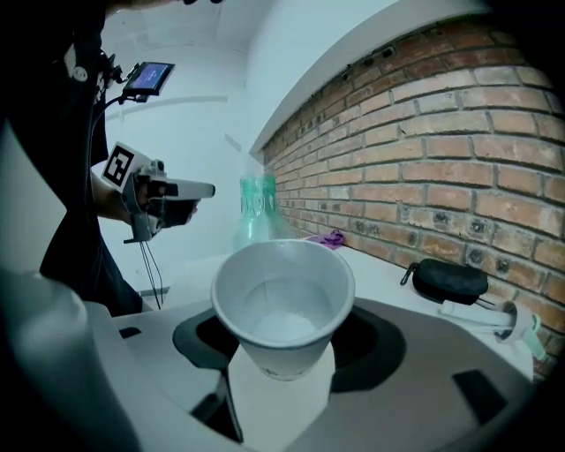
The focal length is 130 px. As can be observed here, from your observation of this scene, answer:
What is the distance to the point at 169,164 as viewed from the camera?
40.23 inches

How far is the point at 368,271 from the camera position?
0.317 meters

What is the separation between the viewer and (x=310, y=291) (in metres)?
0.095

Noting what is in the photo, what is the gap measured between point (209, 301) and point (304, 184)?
0.664 meters

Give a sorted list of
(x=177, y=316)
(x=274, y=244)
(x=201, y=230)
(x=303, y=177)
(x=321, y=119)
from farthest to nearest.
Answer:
1. (x=201, y=230)
2. (x=303, y=177)
3. (x=321, y=119)
4. (x=177, y=316)
5. (x=274, y=244)

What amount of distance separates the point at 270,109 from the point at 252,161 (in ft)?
2.236

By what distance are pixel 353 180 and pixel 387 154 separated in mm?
146

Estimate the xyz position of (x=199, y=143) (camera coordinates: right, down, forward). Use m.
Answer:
(-0.873, -0.867, 1.103)

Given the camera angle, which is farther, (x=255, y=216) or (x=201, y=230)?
(x=201, y=230)

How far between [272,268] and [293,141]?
838 millimetres

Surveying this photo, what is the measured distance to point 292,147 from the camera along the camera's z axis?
747mm

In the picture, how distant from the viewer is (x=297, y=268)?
98 mm

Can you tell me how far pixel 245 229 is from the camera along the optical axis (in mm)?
211

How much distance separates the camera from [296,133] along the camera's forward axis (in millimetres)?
688

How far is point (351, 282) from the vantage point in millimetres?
60

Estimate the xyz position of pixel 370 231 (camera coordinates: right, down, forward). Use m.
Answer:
(0.281, 0.014, 0.395)

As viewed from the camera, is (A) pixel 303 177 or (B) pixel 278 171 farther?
(B) pixel 278 171
